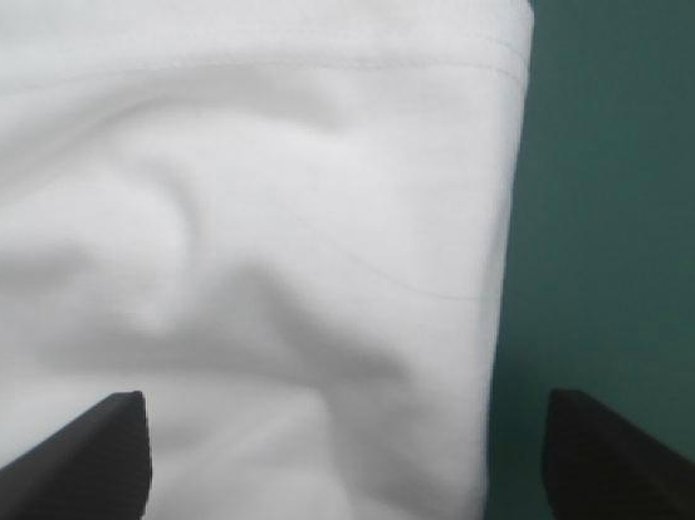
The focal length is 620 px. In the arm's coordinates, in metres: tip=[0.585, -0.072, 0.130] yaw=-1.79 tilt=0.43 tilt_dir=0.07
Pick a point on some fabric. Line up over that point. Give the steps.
Fabric: pixel (224, 207)
Where the gripper would land: (361, 401)
Offset right in the picture ≈ -0.039 m
Offset up in the picture ≈ 0.051 m
Picture right, in the arm's axes = (cos(yaw), sin(yaw)) = (cos(-1.79), sin(-1.79)) = (-0.217, -0.976)
Picture up, in the arm's axes = (-sin(yaw), cos(yaw)) = (0.976, -0.217)
Move = offset right * picture right + offset up * picture up = -0.039 * (-0.217, -0.976) + 0.051 * (0.976, -0.217) = (0.058, 0.027) m
Target = tip + move = (0.585, -0.072) + (0.058, 0.027) = (0.643, -0.045) m
Length of the move = sqrt(0.058^2 + 0.027^2) = 0.064 m
Lined up to begin with (within 0.02 m)? 0.064 >= 0.02, so no
